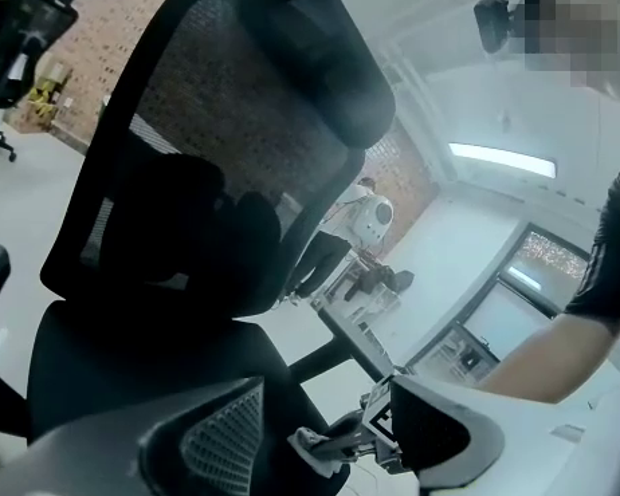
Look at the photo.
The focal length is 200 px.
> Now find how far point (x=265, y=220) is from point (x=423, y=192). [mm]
approx. 3212 mm
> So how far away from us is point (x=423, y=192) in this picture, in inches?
approx. 114.3 in
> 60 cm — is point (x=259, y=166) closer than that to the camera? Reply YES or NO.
YES
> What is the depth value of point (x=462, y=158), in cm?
approx. 231.7 cm
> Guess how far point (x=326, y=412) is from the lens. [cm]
approx. 102.1 cm
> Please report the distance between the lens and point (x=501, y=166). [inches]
approx. 74.9 in
